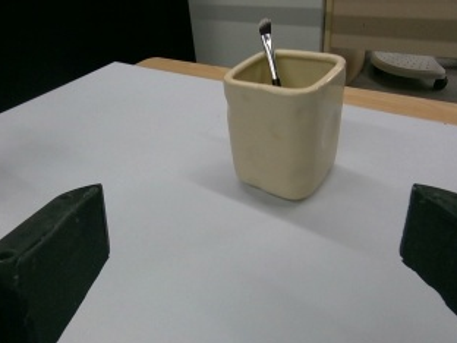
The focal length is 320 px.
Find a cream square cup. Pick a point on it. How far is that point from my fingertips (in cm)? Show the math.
Where the fingertips would meet: pixel (250, 200), depth ≈ 11.2 cm
Cream square cup: pixel (286, 123), depth ≈ 23.0 cm
Ahead = object depth − fingertip depth = 23.0 − 11.2 = 11.8 cm
Right of the fingertips ≈ 3.6 cm
Down from the fingertips ≈ -4.6 cm
Total distance = √(ahead² + right² + down²) = √(11.8² + 3.6² + (-4.6)²) = 13.2 cm
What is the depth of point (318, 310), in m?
0.206
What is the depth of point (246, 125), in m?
0.255
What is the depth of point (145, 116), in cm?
45.2
